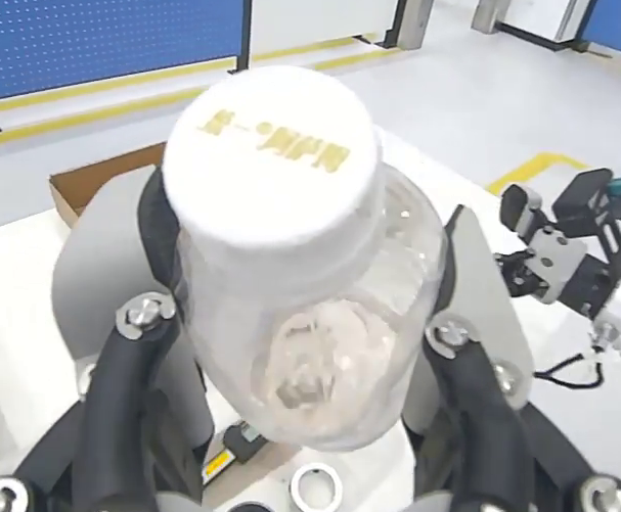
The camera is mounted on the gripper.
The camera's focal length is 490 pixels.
Which one is deeper in the image, the spot at (349, 176) or the bottle @ (315, 350)?
=> The bottle @ (315, 350)
Which one is deeper in the image, the spot at (528, 287) or the white cap @ (272, 167)?
=> The spot at (528, 287)
Which one is deeper in the image, the spot at (576, 136) or the spot at (130, 466)?
=> The spot at (576, 136)
Which one is deeper in the image, the spot at (49, 81) or the spot at (209, 83)?
=> The spot at (209, 83)
How far is the white cap @ (272, 167) to the bottle @ (315, 350)?
=> About 1.7 inches
Tell me how far into the scene the spot at (102, 71) sits, measured from the camera.
=> About 97.6 inches
